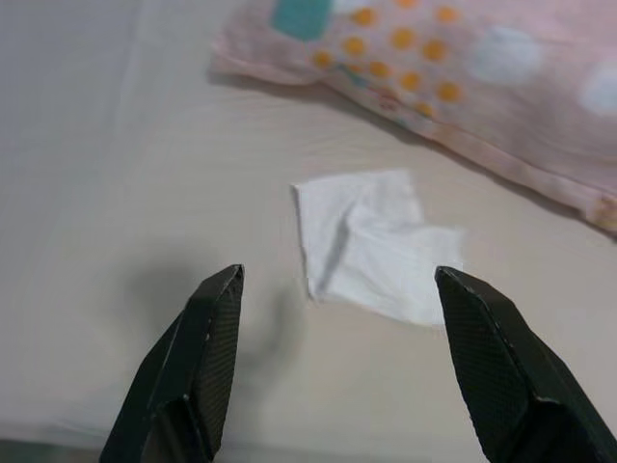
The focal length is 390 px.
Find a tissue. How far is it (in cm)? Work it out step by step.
Location: (371, 246)
Edges: (302, 248), (460, 248)
Size in pixels = 460 - 302 = 158 px
Real size: about 12.0 cm
Depth = focal length * real size / size in pixels = 390 * 12.0 / 158 = 29.6 cm
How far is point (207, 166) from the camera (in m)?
0.349
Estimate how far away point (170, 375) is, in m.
0.070
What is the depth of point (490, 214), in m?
0.306
